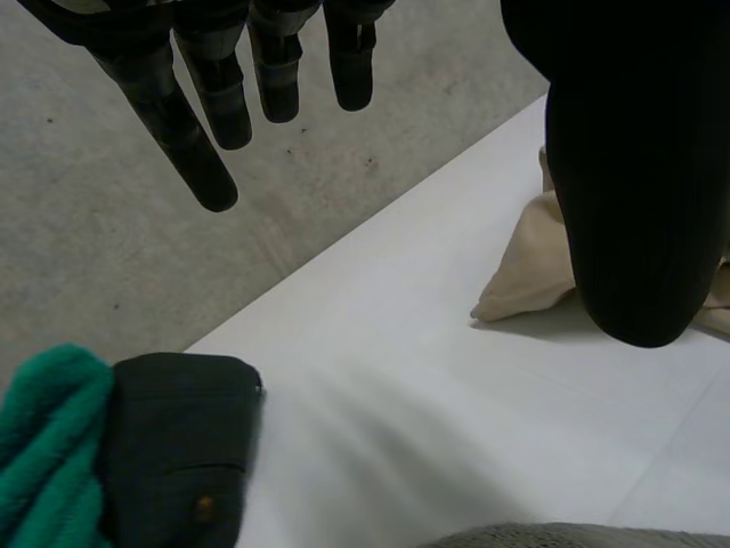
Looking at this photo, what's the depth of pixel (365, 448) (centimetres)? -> Approximately 27.7 cm
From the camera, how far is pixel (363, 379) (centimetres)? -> Approximately 34.1 cm
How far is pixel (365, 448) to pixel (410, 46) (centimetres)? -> Approximately 65.7 cm
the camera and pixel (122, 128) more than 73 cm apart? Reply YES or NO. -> NO
